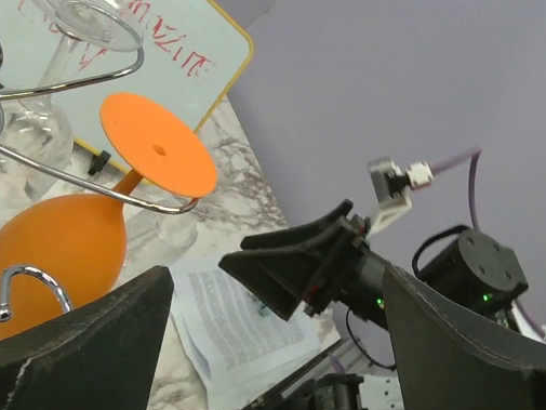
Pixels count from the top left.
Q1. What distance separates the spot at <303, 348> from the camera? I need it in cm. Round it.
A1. 77cm.

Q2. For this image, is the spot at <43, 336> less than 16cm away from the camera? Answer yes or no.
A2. Yes

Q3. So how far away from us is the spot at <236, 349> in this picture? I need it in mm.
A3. 652mm from the camera.

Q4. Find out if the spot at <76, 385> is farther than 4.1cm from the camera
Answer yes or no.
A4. Yes

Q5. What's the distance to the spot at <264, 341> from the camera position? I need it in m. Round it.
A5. Estimated at 0.71m.

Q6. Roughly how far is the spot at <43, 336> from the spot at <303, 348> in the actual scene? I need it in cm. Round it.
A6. Looks like 74cm.

